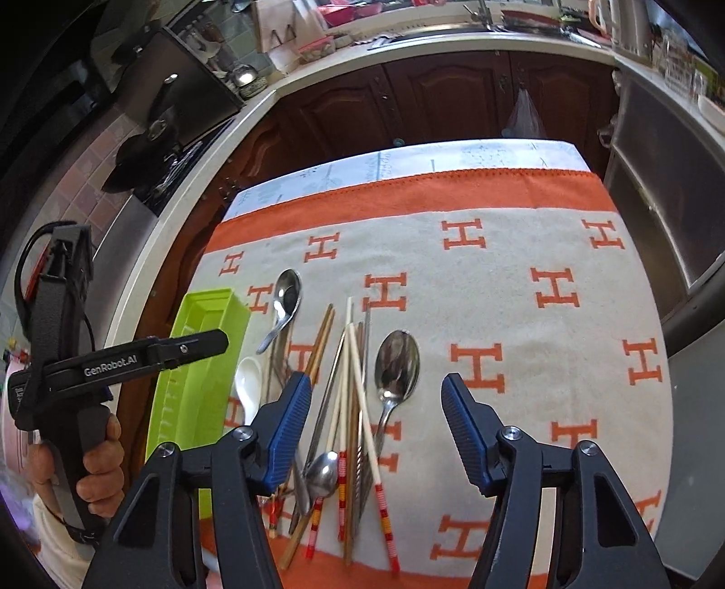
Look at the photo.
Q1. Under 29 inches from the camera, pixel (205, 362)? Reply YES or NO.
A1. YES.

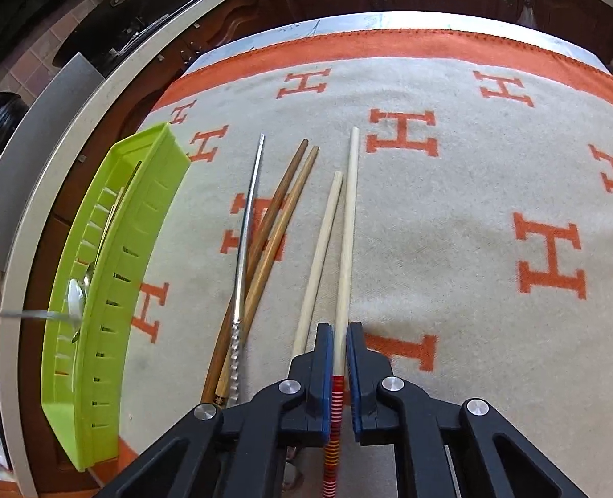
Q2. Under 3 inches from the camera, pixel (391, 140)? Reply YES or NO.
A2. NO.

